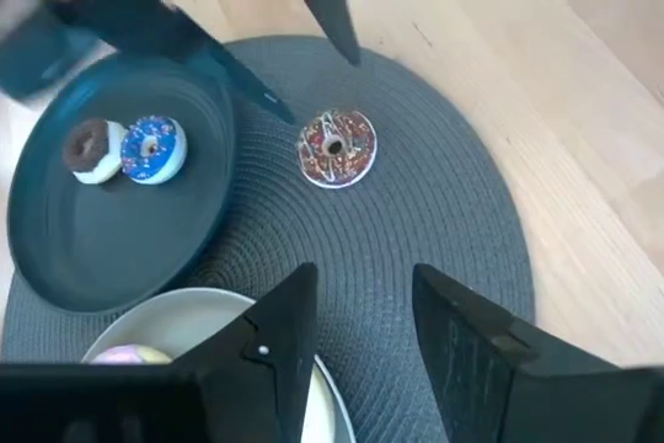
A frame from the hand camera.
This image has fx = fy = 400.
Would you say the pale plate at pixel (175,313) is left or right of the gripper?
From what I can see, left.
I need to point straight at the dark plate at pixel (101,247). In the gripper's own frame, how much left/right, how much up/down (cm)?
Go 18.0 centimetres to the left and 6.4 centimetres down.
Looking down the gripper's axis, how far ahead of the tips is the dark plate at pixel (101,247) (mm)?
Approximately 168 millimetres.
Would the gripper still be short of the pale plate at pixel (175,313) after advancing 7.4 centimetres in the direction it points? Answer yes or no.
Yes.
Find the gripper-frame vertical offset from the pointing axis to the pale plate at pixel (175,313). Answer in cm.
Go 8.3 centimetres down.
